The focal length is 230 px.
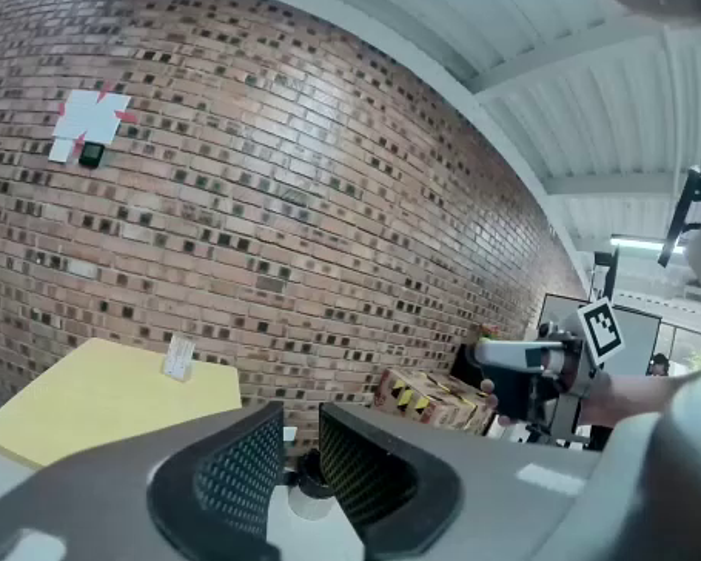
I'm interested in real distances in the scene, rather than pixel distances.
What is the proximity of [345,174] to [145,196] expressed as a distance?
0.81m

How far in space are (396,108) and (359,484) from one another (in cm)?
142.4

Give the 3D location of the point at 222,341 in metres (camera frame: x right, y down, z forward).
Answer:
(-0.500, 0.243, 0.807)

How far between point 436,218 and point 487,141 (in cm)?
87.1

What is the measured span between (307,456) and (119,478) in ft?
4.44

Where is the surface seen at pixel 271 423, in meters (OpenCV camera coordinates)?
(-0.033, 0.065, 0.090)

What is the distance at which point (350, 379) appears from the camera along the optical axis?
1.15m

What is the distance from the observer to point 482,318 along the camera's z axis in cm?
168.3

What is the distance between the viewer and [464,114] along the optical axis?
1354 mm

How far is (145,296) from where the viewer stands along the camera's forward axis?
2.100 ft

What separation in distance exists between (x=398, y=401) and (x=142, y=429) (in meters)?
1.07

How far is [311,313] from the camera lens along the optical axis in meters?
0.99

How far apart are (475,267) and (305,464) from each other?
157.2 cm

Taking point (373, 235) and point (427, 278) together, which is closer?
point (373, 235)

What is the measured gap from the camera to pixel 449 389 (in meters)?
1.21

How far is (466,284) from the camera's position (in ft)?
4.94

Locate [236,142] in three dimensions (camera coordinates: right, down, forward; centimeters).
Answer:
(-40.7, -53.7, 74.4)

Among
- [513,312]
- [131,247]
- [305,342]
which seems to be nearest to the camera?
[131,247]

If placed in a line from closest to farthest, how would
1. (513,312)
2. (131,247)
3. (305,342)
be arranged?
(131,247)
(305,342)
(513,312)

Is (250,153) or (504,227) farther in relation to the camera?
(504,227)

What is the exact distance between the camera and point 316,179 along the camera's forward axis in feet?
3.03

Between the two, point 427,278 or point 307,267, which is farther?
point 427,278

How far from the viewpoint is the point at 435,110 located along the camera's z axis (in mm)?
1223
